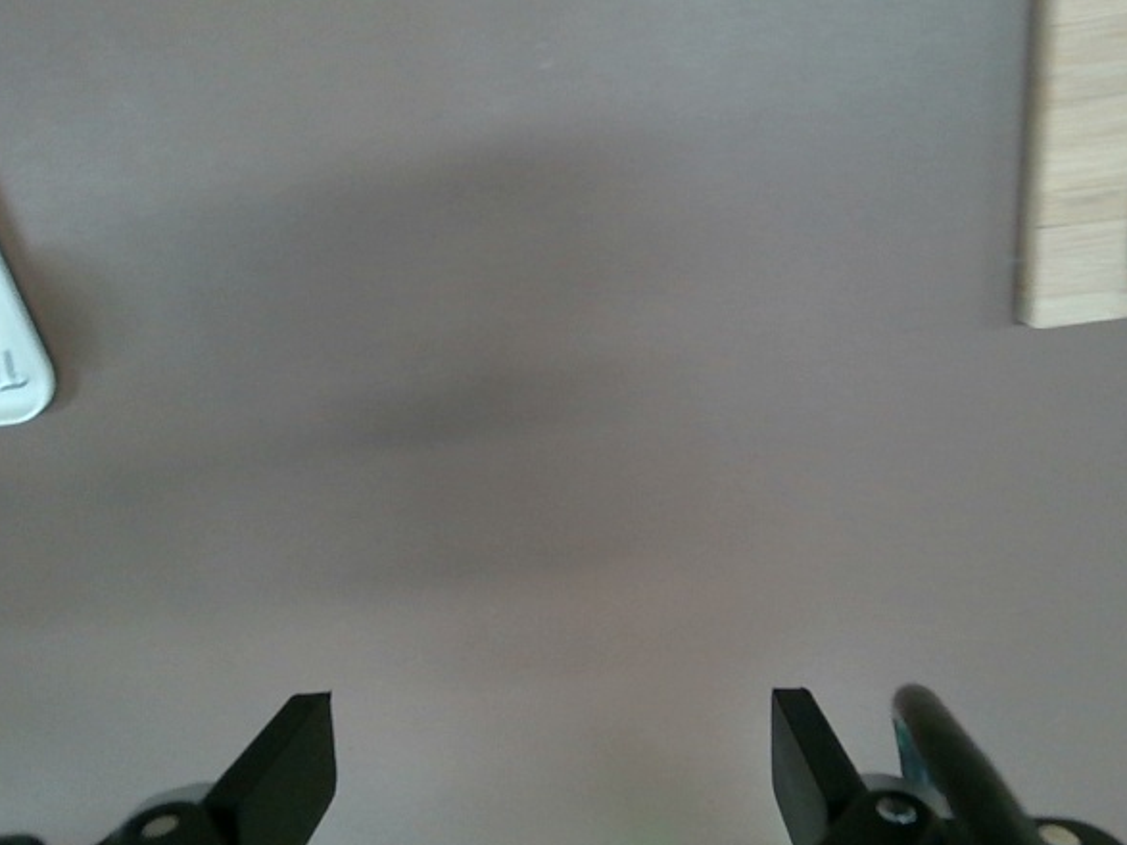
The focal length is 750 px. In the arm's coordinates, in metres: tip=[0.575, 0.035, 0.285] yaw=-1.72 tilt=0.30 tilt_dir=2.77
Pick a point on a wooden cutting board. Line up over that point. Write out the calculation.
Wooden cutting board: at (1120, 35)
Spot straight below the gripper: (610, 334)
Error right in the image ≈ 0.240 m
Error up in the image ≈ 0.149 m
Image right, in the arm's axes = (cos(yaw), sin(yaw)) = (cos(-1.72), sin(-1.72)) = (-0.149, -0.989)
Image up, in the arm's axes = (-sin(yaw), cos(yaw)) = (0.989, -0.149)
Move = error right × image right + error up × image up = 0.240 × (-0.149, -0.989) + 0.149 × (0.989, -0.149) = (0.112, -0.260) m
New position = tip + move = (0.575, 0.035) + (0.112, -0.260) = (0.687, -0.225) m
Length of the move = √(0.112² + (-0.260)²) = 0.283 m
Lined up to begin with (within 0.02 m)? 0.283 ≥ 0.02, so no
